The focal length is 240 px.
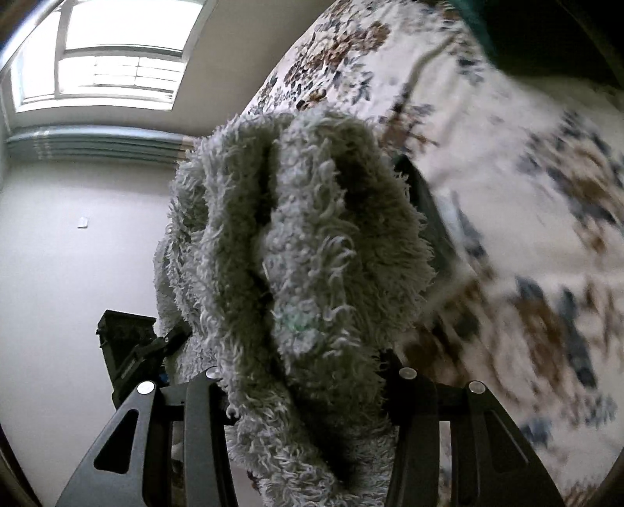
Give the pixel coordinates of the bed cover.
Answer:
(526,194)

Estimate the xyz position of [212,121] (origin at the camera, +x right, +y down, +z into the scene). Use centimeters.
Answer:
(-74.4, -108.2, 148.4)

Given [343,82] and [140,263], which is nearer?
[343,82]

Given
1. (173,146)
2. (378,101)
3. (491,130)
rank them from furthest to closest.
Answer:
1. (173,146)
2. (378,101)
3. (491,130)

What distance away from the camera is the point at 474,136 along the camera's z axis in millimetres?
257

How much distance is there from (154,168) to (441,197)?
7.037 ft

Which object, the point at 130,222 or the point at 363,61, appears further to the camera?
the point at 130,222

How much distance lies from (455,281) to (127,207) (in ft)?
7.297

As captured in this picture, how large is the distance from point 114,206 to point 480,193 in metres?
2.276

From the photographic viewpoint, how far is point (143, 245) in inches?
63.75

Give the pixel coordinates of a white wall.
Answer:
(58, 254)

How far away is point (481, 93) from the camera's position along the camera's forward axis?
229 mm

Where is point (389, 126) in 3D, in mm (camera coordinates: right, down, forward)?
(144, -253, 374)

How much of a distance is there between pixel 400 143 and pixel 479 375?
390mm

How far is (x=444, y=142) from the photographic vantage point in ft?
0.976

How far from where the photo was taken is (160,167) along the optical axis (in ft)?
5.388

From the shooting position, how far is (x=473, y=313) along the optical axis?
27.1cm

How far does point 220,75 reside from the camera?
110.6 centimetres

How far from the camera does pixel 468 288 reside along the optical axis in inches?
10.99
